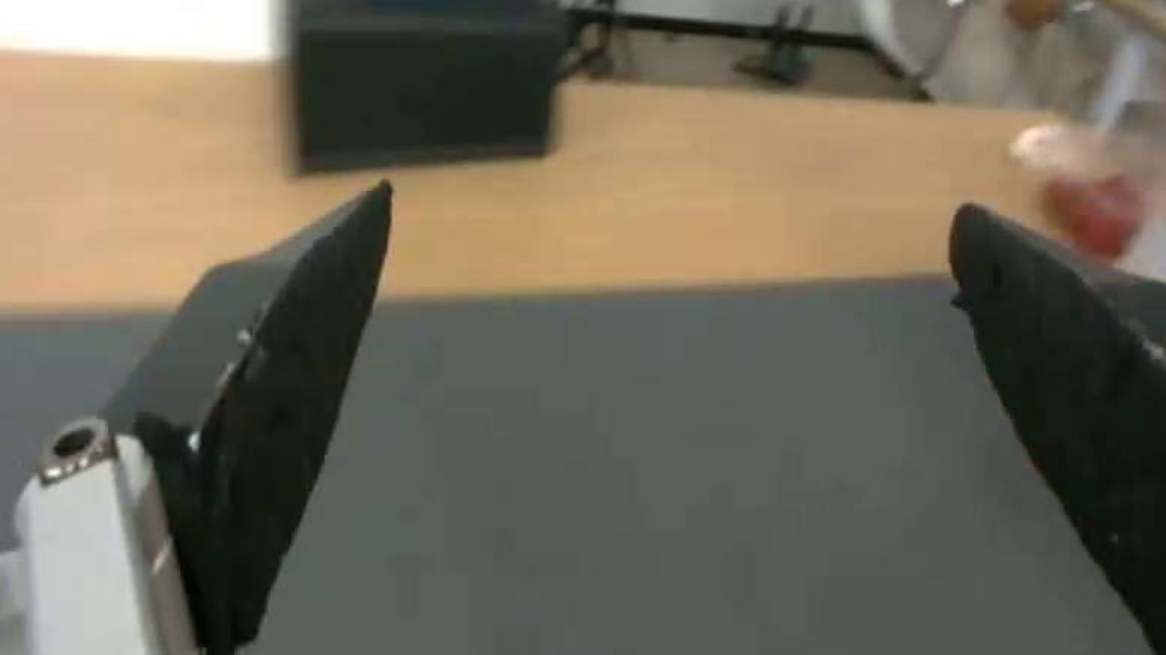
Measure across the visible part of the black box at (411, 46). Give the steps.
Real size ≈ 19.6 cm
Opposite edges: (287, 55), (566, 36)
Size in the image = √((566 − 287)² + (55 − 36)²) = 280 px
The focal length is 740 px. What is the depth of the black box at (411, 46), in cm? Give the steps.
Depth = focal length × real size ÷ size in the image = 740 × 19.6 ÷ 280 = 51.8 cm
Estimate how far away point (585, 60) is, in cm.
254.4
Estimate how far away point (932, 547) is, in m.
0.389
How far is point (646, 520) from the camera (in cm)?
36.7
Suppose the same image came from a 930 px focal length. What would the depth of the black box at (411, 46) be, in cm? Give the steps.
Depth = focal length × real size ÷ size in the image = 930 × 19.6 ÷ 280 = 65.1 cm
